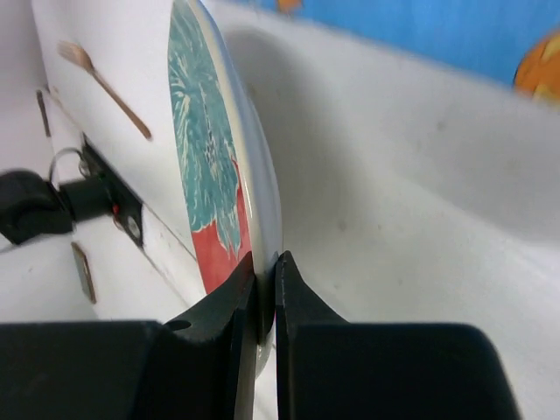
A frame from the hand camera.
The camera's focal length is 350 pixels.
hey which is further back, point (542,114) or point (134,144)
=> Point (134,144)
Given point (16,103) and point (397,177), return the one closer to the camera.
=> Point (397,177)
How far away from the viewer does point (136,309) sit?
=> 66.5 centimeters
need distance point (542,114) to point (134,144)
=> 41.6 centimeters
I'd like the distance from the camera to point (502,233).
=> 15.6 centimeters
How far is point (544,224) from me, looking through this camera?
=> 14.3 centimeters
